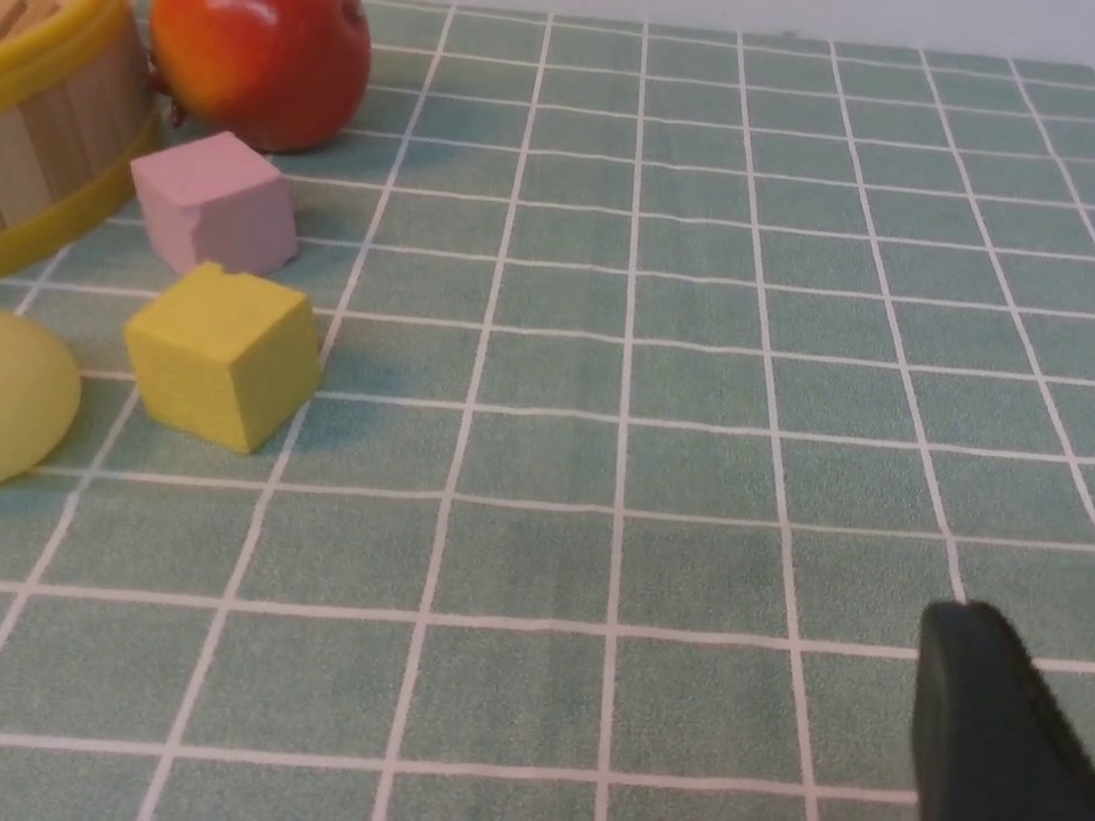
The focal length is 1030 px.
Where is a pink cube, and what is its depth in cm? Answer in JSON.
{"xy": [213, 197], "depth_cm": 32.7}
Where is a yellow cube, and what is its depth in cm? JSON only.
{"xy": [224, 334], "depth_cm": 28.0}
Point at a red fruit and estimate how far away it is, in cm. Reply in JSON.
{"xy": [259, 61], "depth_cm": 36.7}
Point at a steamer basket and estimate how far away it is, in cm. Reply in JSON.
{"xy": [35, 118], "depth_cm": 32.9}
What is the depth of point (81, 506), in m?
0.278
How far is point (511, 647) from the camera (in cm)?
25.9
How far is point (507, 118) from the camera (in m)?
0.453
